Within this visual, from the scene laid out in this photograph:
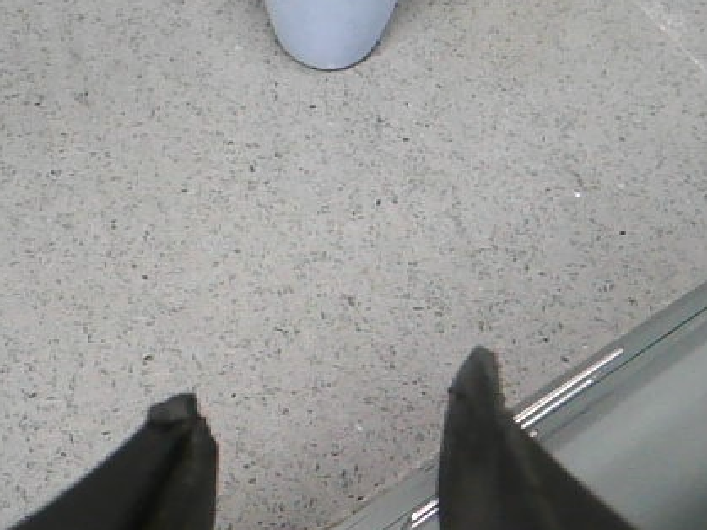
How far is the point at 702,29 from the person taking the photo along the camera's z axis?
452mm

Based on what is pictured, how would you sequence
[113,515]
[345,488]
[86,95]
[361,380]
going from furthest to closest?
[86,95] → [361,380] → [345,488] → [113,515]

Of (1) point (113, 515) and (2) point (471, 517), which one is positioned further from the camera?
(2) point (471, 517)

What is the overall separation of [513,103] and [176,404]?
341 mm

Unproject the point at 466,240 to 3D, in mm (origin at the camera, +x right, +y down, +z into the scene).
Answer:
(52, -11, 382)

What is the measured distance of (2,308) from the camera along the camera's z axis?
0.351 meters

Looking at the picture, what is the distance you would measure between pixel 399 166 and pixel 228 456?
159 millimetres

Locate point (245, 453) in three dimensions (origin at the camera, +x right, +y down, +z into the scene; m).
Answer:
(-0.043, 0.075, 0.330)

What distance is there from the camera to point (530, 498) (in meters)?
0.091

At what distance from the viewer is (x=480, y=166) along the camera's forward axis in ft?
1.317

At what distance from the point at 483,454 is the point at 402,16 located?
1.204 ft

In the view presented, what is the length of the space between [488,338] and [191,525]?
10.52 inches

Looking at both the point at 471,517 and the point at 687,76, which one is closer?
the point at 471,517

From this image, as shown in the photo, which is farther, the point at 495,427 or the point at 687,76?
the point at 687,76

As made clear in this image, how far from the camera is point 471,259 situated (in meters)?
0.378

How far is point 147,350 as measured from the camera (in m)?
0.347

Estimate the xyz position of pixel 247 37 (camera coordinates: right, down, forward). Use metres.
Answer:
(-0.055, -0.117, 0.427)

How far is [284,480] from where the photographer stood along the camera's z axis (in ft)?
1.071

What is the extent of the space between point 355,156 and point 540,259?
100mm

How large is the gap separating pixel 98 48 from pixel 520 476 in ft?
1.240

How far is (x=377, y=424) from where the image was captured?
34.0cm

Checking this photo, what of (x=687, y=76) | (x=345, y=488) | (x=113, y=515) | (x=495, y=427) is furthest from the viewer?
(x=687, y=76)

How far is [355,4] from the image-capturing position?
36.7 cm
